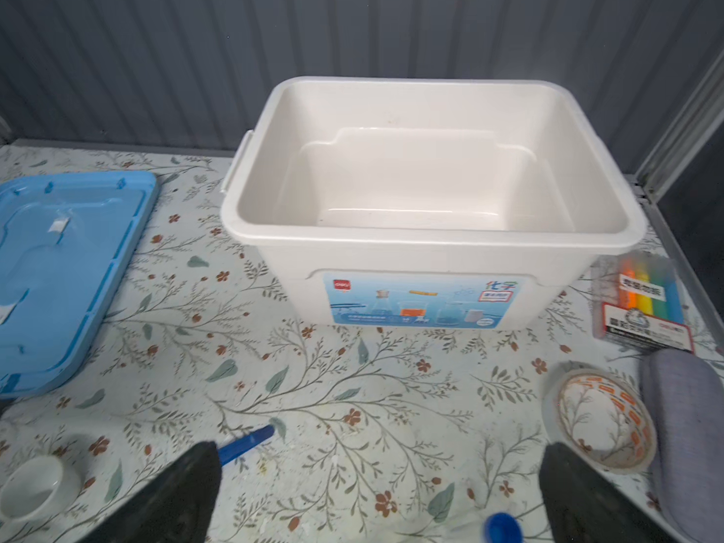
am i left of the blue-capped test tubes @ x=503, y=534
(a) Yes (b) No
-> a
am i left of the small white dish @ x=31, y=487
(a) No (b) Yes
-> a
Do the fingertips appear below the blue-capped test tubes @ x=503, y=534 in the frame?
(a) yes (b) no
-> b
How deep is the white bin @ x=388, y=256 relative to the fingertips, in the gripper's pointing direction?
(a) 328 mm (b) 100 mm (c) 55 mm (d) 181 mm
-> d
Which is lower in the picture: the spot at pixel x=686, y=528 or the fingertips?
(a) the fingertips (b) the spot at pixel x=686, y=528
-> b
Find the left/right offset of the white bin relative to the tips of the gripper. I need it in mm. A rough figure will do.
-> Right by 8 mm.
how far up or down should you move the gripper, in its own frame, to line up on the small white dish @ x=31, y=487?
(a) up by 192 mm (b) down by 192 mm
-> b
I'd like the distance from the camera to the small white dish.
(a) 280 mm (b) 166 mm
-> a
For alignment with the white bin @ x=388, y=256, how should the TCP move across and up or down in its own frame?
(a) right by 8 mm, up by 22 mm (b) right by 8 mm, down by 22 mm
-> b
